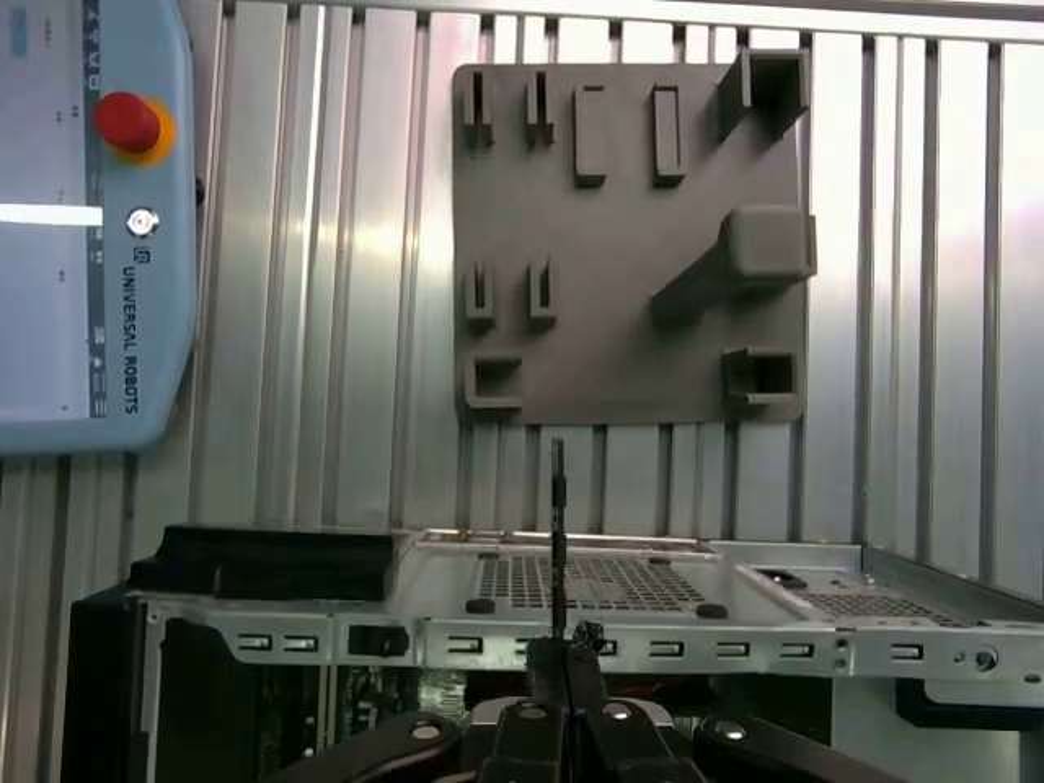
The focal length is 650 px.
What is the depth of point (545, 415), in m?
0.379
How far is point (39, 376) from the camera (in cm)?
35.0
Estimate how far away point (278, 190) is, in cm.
38.6
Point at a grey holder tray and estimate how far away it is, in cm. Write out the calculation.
Position in the image: (637, 229)
Edge pixels: (632, 65), (636, 423)
Size in the image = √((636 - 632)² + (423 - 65)²) = 358 px
Real size ≈ 21.5 cm
Depth = focal length · real size / size in the image = 650 · 21.5 / 358 = 39.0 cm
